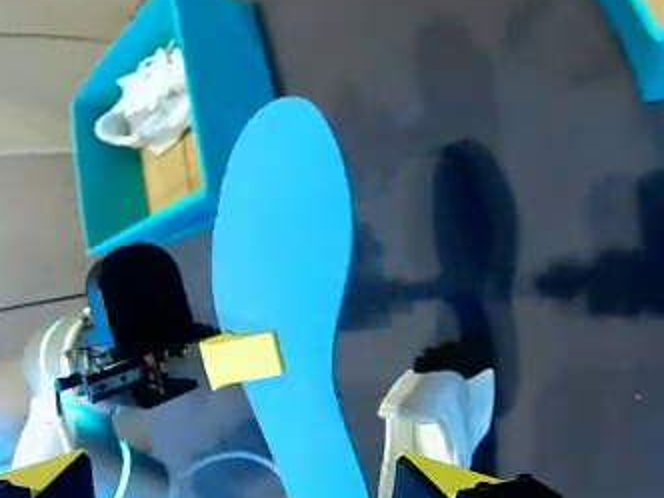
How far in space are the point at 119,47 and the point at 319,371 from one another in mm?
576

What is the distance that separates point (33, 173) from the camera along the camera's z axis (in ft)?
4.70

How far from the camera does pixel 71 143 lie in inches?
61.41

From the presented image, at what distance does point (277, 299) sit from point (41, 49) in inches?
87.49

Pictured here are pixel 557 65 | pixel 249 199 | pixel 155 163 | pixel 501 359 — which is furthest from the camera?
pixel 155 163

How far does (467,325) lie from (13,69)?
212.0 cm

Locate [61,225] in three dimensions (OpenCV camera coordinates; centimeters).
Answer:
(-117.0, -13.9, 156.9)

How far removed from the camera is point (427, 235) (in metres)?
0.43

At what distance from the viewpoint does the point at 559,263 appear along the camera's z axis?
0.34 m

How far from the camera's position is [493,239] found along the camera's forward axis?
1.256ft

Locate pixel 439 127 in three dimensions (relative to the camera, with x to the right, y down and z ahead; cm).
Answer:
(11.1, -12.3, 40.6)

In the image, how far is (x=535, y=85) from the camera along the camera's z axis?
34.0 cm

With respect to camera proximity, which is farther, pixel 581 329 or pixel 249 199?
pixel 581 329

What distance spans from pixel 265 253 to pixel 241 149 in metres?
0.07

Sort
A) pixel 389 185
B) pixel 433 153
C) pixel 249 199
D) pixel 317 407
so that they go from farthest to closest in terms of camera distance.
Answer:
pixel 389 185
pixel 433 153
pixel 249 199
pixel 317 407

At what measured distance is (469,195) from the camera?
1.295 ft

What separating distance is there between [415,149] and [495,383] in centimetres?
24.6

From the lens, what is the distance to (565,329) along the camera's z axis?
0.34m

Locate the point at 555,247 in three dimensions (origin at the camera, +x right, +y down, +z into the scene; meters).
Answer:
(0.204, -0.008, 0.345)

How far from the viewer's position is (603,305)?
0.32m

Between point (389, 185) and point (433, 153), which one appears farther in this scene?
point (389, 185)

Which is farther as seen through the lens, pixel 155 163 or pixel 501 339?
pixel 155 163

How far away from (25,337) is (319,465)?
6.109 ft
